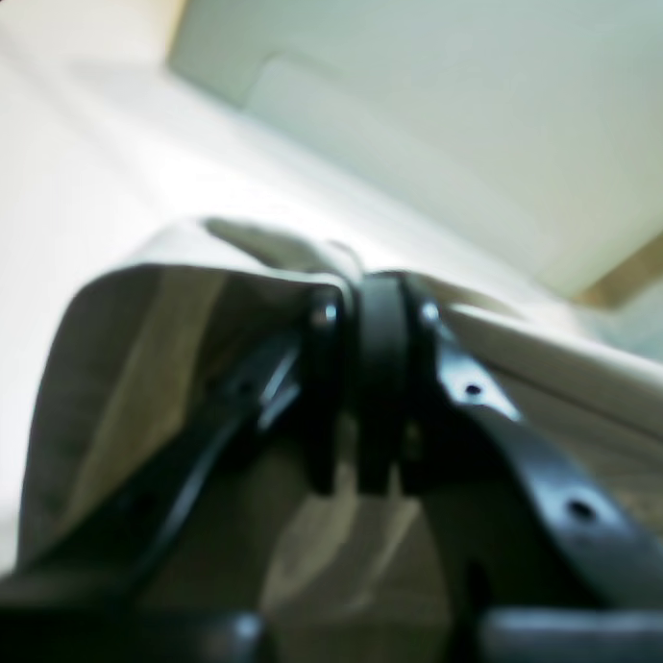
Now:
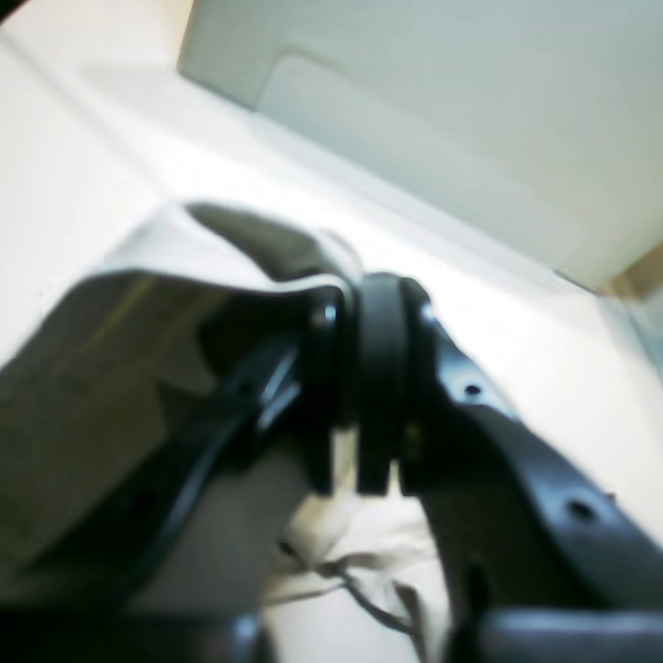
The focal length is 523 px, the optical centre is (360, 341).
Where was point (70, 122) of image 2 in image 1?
[54, 117]
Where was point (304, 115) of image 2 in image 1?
[291, 118]
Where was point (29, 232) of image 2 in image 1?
[10, 225]
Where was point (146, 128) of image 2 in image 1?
[132, 125]
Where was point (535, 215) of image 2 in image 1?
[517, 223]
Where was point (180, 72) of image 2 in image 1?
[168, 67]
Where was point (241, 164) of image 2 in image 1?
[227, 165]
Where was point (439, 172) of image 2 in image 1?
[424, 178]
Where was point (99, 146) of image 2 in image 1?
[83, 142]
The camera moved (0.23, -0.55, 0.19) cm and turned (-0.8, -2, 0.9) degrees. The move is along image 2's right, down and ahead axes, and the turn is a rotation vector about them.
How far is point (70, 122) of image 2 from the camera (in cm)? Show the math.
In image 1: (54, 117)
Lens distortion: small
Without the rotation = (54, 117) rotated by (0.8, 2, -0.9) degrees = (73, 117)
Disparity in y = 117 − 122 = -5 px, too small to triangulate
Depth ≈ 52.1 cm
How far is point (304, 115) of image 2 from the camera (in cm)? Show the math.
In image 1: (291, 118)
Lens distortion: small
Without the rotation = (291, 118) rotated by (0.8, 2, -0.9) degrees = (306, 111)
Disparity in y = 111 − 115 = -4 px, too small to triangulate
Depth ≈ 69.3 cm
